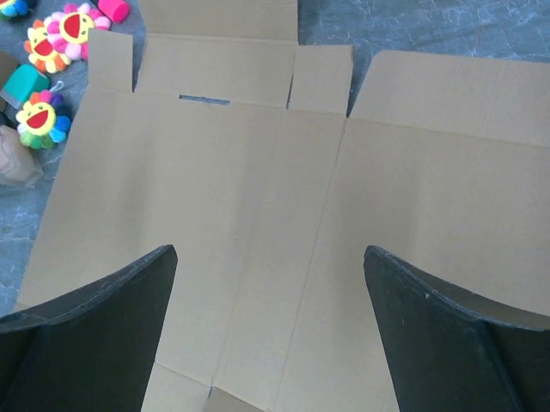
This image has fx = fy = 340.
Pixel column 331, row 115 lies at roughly 301 mm from the camera.
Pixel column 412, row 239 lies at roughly 263 mm from the camera.
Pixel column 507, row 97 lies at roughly 261 mm from the camera.
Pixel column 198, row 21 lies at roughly 344 mm from the camera.
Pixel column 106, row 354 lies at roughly 88 mm from the camera.
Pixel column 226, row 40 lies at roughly 350 mm from the camera.
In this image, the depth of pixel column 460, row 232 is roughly 254 mm.
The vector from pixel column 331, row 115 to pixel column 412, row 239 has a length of 128 mm.
